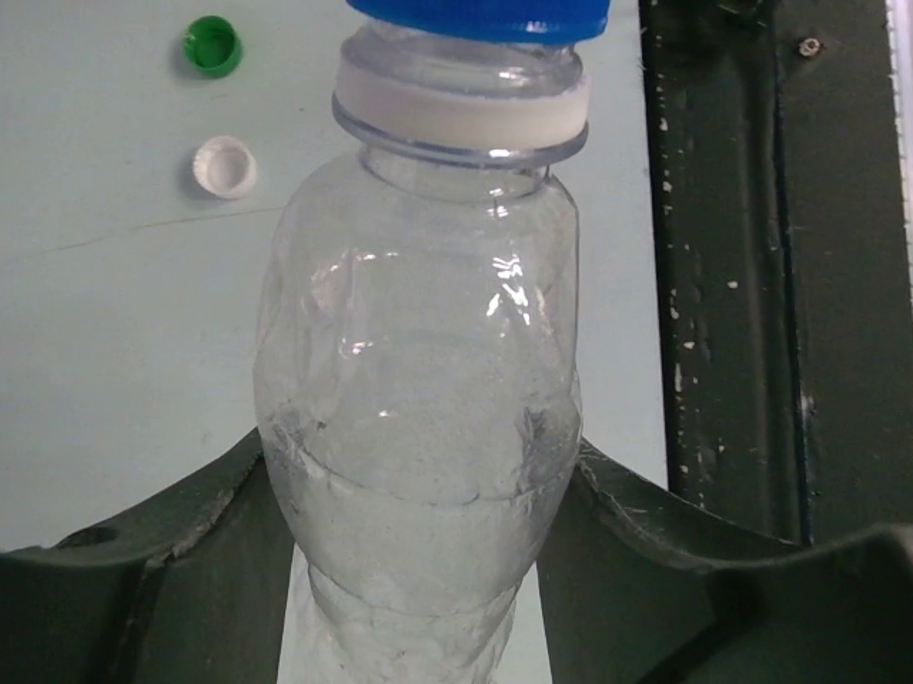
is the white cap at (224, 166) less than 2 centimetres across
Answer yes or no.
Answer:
No
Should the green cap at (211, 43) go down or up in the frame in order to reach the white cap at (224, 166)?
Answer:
down
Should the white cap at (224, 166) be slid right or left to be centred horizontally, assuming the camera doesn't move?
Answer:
right
